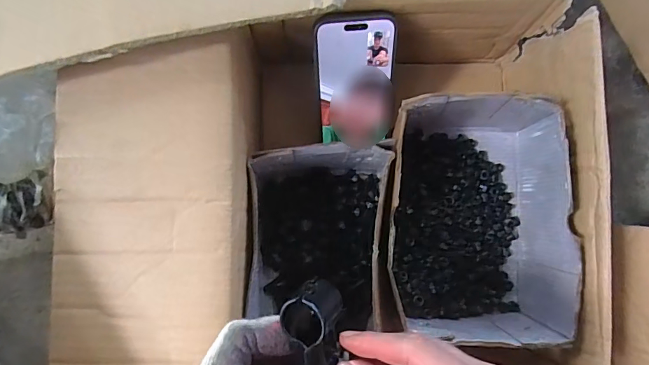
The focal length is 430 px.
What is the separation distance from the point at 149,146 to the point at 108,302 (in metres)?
0.119

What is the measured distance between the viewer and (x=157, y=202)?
1.079 ft

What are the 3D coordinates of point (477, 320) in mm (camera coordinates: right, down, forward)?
(151, 135, 423)

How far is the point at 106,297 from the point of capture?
327 millimetres

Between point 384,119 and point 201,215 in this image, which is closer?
point 201,215

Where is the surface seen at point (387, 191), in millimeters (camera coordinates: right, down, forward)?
(55, 8, 374)

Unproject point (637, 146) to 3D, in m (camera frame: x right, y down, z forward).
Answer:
(0.356, -0.041, 0.486)

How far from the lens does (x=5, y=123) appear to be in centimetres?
31.3

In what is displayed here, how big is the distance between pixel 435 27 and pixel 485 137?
133 millimetres

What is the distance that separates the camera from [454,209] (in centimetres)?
44.1

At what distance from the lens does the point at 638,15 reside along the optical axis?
0.465 m

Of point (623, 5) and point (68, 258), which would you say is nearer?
point (68, 258)

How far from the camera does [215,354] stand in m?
0.262

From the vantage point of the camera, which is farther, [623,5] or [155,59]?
[623,5]

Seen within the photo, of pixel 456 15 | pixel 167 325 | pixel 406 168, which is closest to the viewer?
pixel 167 325

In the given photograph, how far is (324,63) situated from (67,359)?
0.310m

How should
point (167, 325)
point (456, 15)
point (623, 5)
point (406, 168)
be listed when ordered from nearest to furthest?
1. point (167, 325)
2. point (456, 15)
3. point (406, 168)
4. point (623, 5)

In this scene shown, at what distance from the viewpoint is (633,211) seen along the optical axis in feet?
1.596

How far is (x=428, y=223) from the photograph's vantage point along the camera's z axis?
0.433 meters

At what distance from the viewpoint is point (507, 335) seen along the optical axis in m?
0.372

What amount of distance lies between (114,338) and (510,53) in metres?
0.450

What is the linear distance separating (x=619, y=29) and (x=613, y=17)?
15 millimetres

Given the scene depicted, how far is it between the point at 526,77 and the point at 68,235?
17.59 inches
